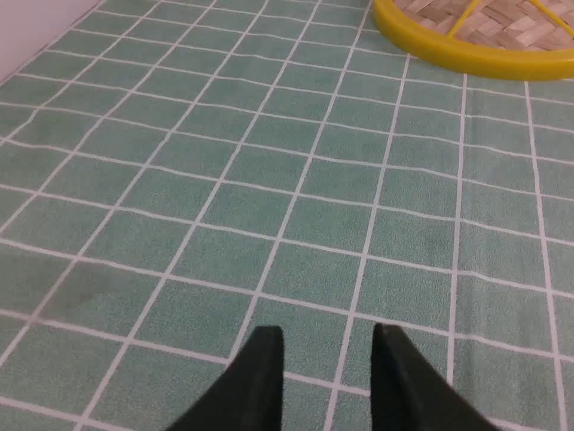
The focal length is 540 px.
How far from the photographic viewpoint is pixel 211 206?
0.324 m

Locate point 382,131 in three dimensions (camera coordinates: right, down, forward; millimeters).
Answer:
(68, -60, 384)

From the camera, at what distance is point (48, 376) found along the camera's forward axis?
0.790 feet

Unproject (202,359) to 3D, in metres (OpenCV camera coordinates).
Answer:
(-0.038, 0.066, 0.247)

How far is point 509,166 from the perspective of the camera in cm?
35.7

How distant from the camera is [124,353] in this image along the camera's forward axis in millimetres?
249

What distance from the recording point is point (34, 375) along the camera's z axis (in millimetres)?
241

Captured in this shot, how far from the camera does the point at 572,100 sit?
1.379 ft

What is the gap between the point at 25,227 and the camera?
30.7 cm

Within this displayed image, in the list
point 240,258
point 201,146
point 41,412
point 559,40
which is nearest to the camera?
point 41,412

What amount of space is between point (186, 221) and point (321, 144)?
112 millimetres

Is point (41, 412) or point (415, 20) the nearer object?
point (41, 412)

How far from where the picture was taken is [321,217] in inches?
12.51

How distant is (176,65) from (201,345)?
0.881 feet

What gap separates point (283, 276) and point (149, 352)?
0.077m

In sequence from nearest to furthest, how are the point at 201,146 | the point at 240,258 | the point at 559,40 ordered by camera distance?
the point at 240,258
the point at 201,146
the point at 559,40

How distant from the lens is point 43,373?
9.52 inches

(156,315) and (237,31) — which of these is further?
(237,31)

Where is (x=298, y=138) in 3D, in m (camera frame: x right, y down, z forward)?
(0.008, -0.053, 0.375)

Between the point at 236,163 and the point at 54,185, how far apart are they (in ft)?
0.361

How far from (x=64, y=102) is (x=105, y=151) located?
7.1 cm

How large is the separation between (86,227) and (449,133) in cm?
25.0
